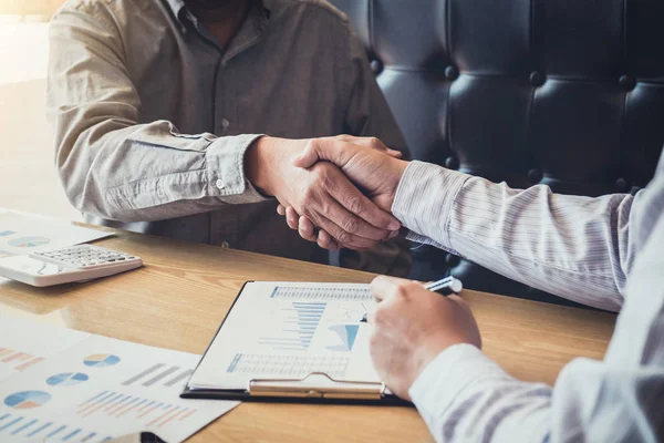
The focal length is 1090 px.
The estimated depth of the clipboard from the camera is 104 cm.
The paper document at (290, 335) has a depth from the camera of 115 cm.
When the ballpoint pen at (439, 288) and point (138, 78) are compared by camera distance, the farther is point (138, 78).
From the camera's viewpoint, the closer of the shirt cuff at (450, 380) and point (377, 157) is the shirt cuff at (450, 380).
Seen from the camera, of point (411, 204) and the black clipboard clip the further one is point (411, 204).
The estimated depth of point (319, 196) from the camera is 146 cm.
